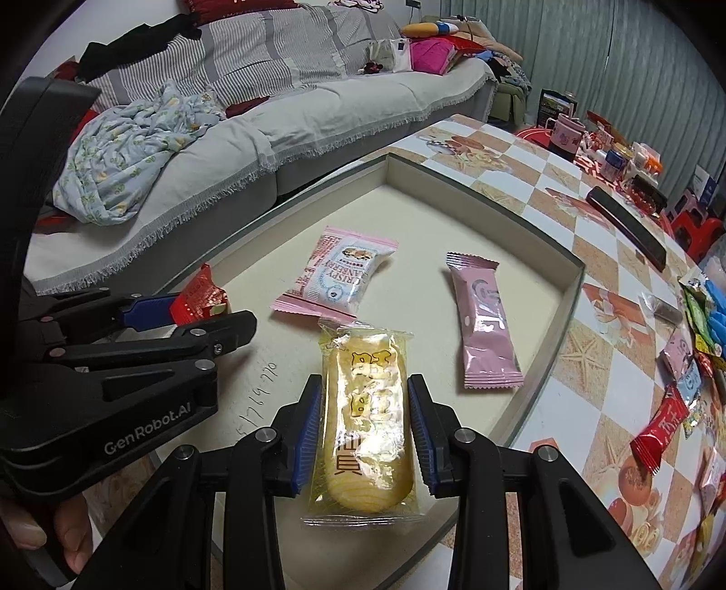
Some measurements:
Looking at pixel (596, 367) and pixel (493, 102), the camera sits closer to pixel (596, 367).
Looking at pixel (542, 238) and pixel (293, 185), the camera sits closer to pixel (542, 238).
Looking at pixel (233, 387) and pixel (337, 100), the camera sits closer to pixel (233, 387).
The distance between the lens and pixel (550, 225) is 0.242 meters.
